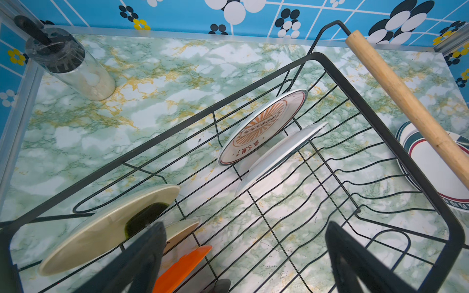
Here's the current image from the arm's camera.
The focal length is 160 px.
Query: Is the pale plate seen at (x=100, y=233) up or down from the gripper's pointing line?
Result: Down.
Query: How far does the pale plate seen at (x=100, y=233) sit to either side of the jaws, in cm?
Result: Left: 16.6 centimetres.
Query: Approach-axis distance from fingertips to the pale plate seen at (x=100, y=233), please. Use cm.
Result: Around 6.3 centimetres.
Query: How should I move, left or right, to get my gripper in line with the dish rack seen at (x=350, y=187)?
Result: Right.
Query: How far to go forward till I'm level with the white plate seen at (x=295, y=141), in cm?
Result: Around 11.3 centimetres.
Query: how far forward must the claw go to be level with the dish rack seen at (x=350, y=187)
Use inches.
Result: Around 8.5 inches.
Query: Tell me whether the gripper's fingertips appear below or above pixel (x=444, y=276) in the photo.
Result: Above.
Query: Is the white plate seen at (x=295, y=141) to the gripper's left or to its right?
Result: Right.
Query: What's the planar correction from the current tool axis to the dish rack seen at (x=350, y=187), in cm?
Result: Right: 24.0 centimetres and down: 17.3 centimetres.
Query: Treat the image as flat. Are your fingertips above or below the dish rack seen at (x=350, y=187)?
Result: Below.
